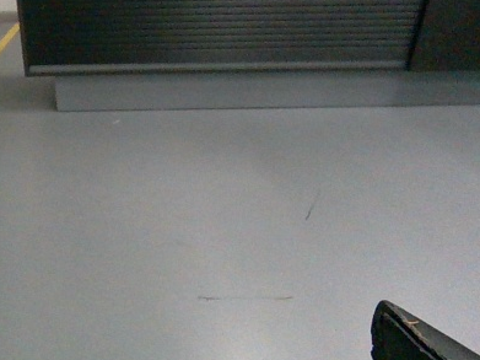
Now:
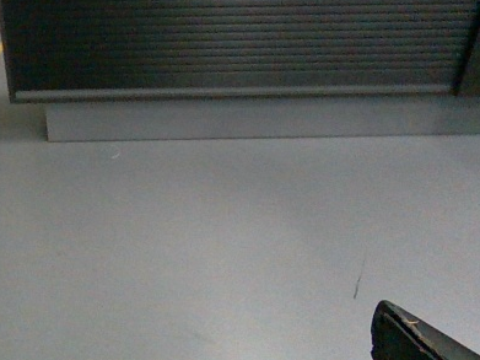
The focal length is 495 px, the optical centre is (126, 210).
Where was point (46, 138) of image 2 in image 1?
[55, 108]
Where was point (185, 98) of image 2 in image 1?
[178, 73]
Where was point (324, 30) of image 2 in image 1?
[296, 12]
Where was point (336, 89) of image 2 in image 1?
[307, 64]
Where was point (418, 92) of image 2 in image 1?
[377, 67]
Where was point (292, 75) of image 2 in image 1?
[269, 52]
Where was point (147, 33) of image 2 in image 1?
[145, 16]
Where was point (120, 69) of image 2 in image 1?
[122, 47]
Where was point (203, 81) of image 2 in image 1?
[192, 57]
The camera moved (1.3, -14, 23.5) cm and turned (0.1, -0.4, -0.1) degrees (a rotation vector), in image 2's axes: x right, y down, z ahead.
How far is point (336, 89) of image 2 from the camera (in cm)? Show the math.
Same point in image 1: (307, 64)
Lens distortion: small
With the camera's turn undone = (307, 64) rotated by (-0.1, 0.4, 0.1) degrees = (311, 65)
Shift in x = 311 - 336 = -25 px
Pixels from centre = 311 - 126 = 185 px
Depth = (focal length * move right - pixels from centre * move ahead) / shift = (495 * 1.3 - 185 * 23.5) / (-25) = (643.5 - 4347.5) / (-25) = -3704 / (-25) = 148.2 cm
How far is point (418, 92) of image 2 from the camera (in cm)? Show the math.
Same point in image 1: (377, 67)
Lens distortion: small
With the camera's turn undone = (377, 67) rotated by (-0.1, 0.4, 0.1) degrees = (381, 68)
Shift in x = 381 - 418 = -37 px
Pixels from centre = 381 - 126 = 255 px
Depth = (focal length * move right - pixels from centre * move ahead) / shift = (495 * 1.3 - 255 * 23.5) / (-37) = (643.5 - 5992.5) / (-37) = -5349 / (-37) = 144.6 cm
